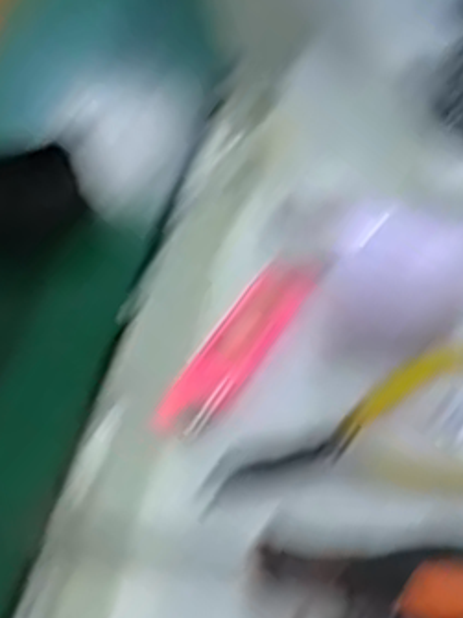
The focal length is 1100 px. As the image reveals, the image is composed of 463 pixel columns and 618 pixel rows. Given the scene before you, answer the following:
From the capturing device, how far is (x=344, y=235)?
43.0 centimetres

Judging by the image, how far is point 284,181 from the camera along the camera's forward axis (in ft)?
1.549

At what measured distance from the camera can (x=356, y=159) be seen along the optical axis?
0.467 meters

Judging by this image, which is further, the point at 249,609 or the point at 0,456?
the point at 0,456

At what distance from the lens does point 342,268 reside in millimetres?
423

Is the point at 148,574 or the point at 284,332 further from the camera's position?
the point at 284,332

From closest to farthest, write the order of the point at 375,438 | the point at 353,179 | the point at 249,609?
the point at 249,609, the point at 375,438, the point at 353,179

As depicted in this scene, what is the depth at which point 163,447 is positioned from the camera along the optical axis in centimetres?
42.0

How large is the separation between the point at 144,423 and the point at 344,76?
181 millimetres

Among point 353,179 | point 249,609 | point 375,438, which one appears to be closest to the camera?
point 249,609

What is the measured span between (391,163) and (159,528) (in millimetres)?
182

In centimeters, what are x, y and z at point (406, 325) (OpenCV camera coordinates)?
(6.6, 0.6, 41.4)

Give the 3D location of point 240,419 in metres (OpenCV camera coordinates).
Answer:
(0.004, 0.041, 0.415)

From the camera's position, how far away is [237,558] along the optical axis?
14.77 inches

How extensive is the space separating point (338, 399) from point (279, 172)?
0.118 m

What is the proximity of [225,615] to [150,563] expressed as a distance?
0.040 metres

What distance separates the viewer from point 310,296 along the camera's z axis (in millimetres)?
423

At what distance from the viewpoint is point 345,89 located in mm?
488

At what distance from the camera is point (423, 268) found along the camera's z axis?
421 mm

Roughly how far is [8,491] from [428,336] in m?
0.205

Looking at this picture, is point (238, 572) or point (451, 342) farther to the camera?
point (451, 342)

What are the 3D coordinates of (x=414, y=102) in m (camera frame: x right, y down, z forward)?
(0.079, -0.089, 0.467)

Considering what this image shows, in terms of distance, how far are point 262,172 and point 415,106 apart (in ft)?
0.243
